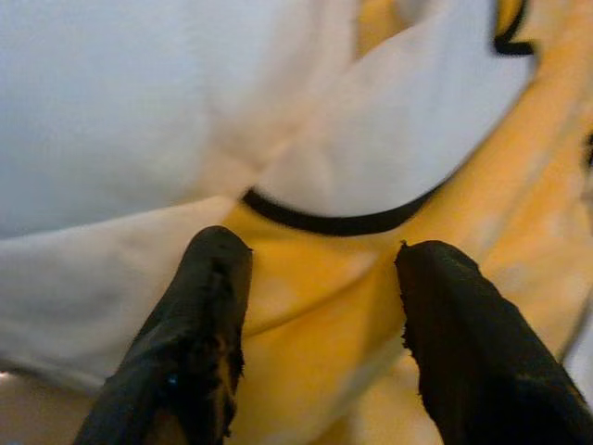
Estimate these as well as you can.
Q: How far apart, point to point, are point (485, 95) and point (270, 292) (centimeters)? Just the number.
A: 9
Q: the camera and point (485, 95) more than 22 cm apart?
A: No
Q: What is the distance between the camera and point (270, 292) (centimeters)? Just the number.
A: 10
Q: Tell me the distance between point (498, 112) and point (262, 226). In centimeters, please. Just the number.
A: 8
